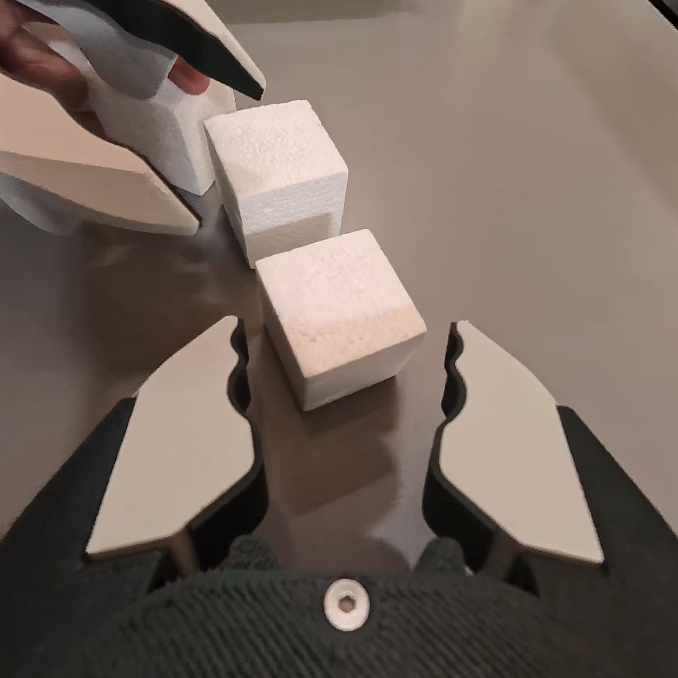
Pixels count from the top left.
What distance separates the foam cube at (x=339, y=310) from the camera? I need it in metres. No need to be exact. Roughly 0.13 metres.
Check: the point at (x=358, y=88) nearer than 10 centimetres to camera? No.
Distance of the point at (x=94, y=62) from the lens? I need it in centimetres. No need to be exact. Roughly 15 centimetres.
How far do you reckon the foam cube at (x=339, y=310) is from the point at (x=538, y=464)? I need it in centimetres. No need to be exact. Roughly 8 centimetres.
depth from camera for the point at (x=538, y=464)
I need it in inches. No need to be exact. Roughly 3 inches.
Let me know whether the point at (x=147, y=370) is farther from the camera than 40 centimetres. No.
